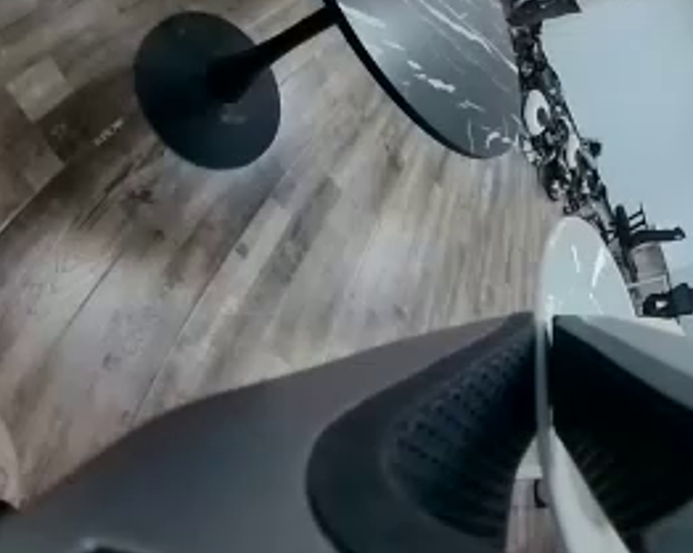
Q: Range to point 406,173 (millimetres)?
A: Somewhere near 1677 mm.
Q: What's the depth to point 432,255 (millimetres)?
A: It's 1730 mm away.
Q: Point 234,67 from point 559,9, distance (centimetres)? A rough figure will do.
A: They're about 324 cm apart.
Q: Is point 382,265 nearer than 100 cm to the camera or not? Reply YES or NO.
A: NO
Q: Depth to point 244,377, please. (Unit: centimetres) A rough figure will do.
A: Somewhere near 107 cm.
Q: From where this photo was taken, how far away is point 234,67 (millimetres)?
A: 967 mm, roughly.
